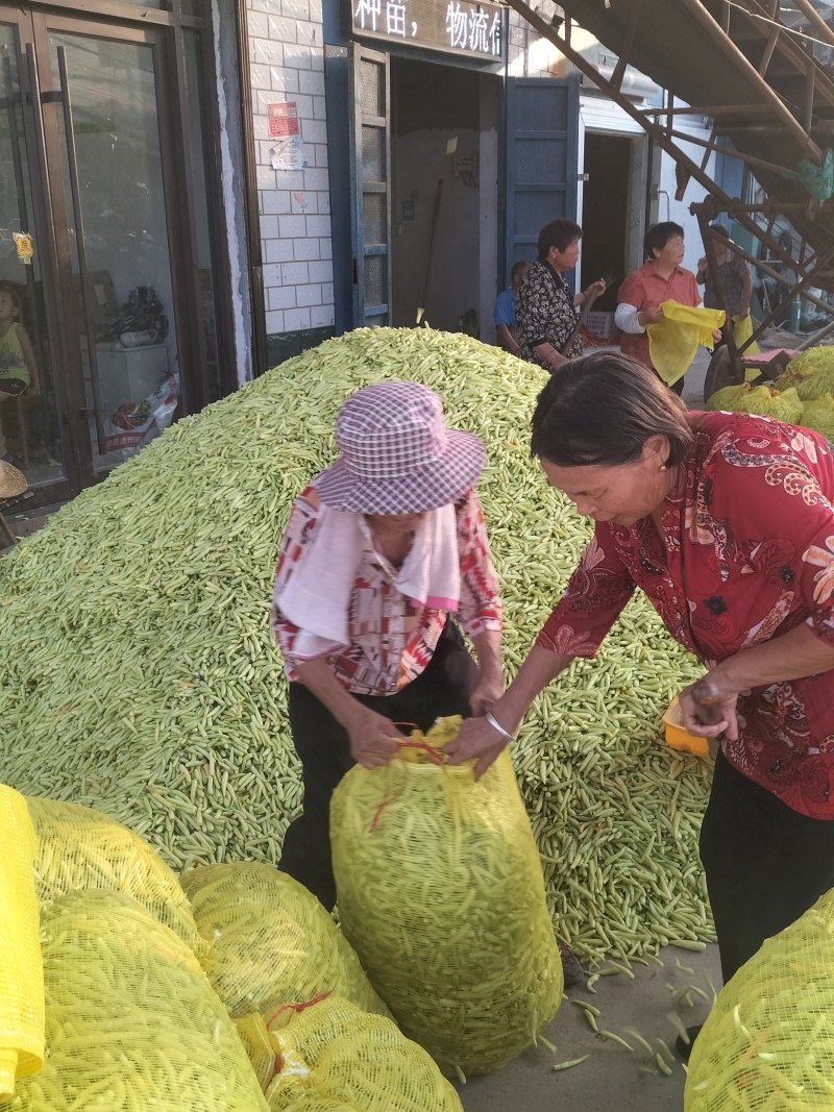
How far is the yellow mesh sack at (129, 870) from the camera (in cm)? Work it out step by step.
Edges: (26, 797), (197, 952)
Actual size ≈ 43.7 cm
Size in the image = √((197 − 26)² + (952 − 797)²) = 231 px
Focal length ≈ 980 px
Depth = focal length × actual size ÷ size in the image = 980 × 43.7 ÷ 231 = 185.4 cm
